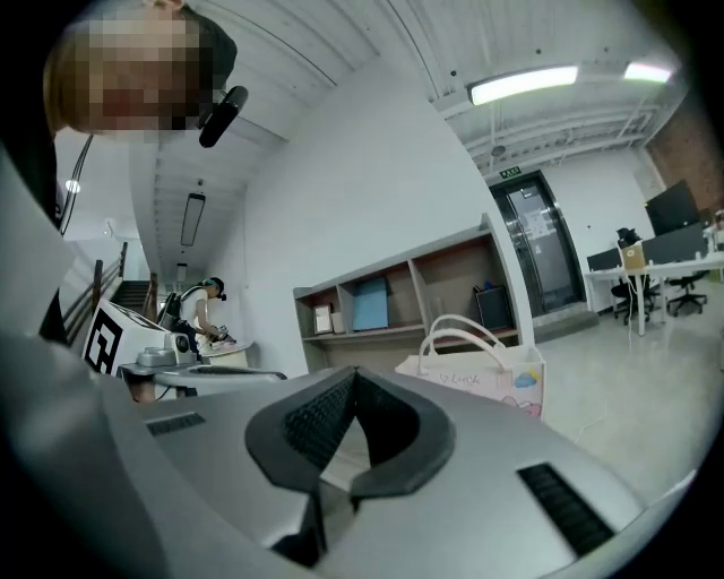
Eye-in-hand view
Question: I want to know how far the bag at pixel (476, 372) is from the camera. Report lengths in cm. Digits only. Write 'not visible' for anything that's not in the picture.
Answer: 30.8

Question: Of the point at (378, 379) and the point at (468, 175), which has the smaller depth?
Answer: point at (378, 379)

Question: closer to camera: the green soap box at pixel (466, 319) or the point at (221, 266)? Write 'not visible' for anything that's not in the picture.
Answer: not visible

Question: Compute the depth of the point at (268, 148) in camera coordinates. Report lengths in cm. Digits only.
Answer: 136.7

